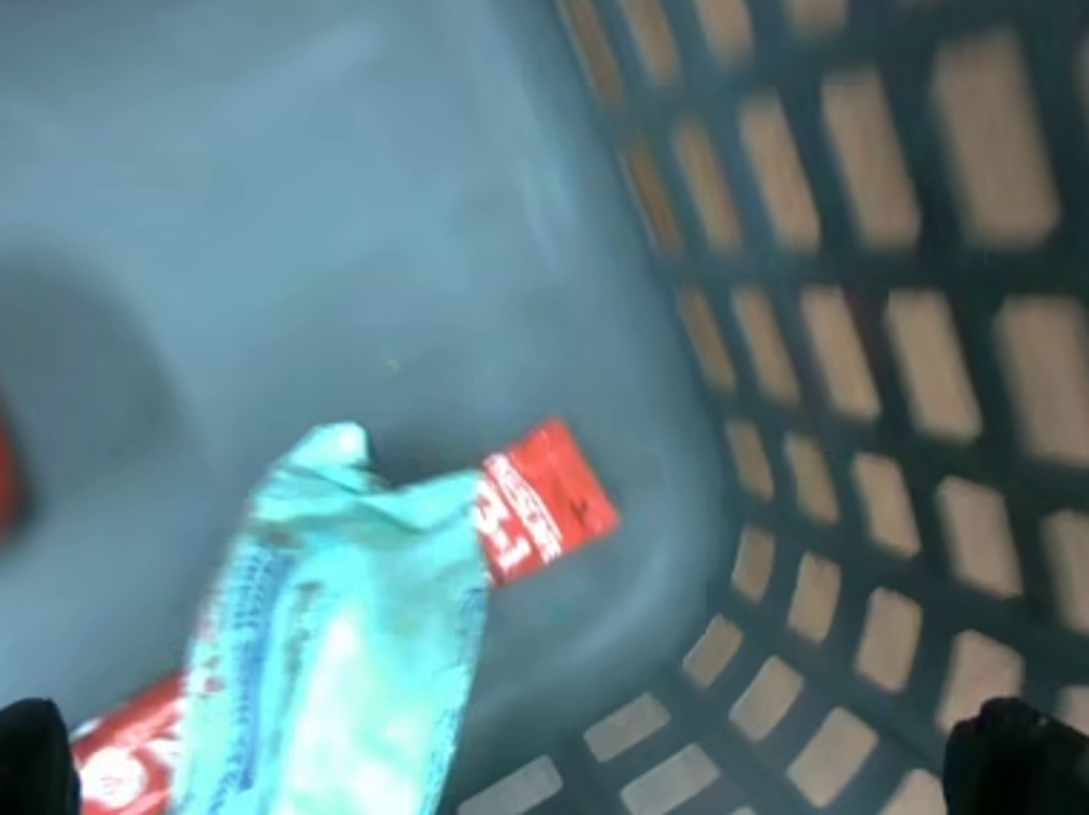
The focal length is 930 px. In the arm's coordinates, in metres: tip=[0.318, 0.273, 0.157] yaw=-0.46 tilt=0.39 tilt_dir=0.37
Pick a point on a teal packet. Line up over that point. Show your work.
Teal packet: at (341, 621)
Where the gripper would land: (406, 529)
Gap right in the image ≈ -0.013 m
Gap up in the image ≈ -0.014 m
Image right, in the arm's axes = (cos(yaw), sin(yaw)) = (cos(-0.46), sin(-0.46)) = (0.896, -0.444)
Image up, in the arm's axes = (-sin(yaw), cos(yaw)) = (0.444, 0.896)
Move = gap right × image right + gap up × image up = -0.013 × (0.896, -0.444) + (-0.014) × (0.444, 0.896) = (-0.018, -0.007) m
New position = tip + move = (0.318, 0.273) + (-0.018, -0.007) = (0.300, 0.266) m
Length of the move = √((-0.018)² + (-0.007)²) = 0.019 m
Lined up already (within 0.02 m)? 0.019 < 0.02, so yes
